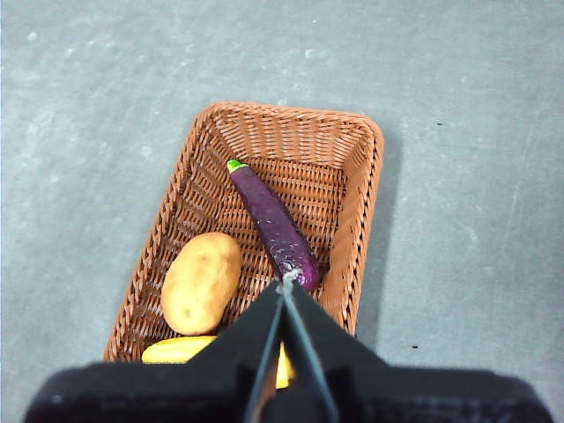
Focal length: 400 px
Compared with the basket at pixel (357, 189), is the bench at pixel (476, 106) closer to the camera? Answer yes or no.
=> no
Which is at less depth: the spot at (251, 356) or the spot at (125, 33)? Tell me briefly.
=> The spot at (251, 356), I think.
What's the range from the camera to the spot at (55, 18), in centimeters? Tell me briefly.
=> Maybe 59.7 cm.
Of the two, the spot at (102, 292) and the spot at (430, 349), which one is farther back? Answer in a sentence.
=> The spot at (102, 292) is more distant.
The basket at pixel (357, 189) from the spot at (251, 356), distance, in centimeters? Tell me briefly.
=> Just about 30.8 cm.
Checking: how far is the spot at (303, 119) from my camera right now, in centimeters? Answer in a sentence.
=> The depth is 39.5 cm.
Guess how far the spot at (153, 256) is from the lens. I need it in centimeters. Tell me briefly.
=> Roughly 35.5 cm from the viewpoint.
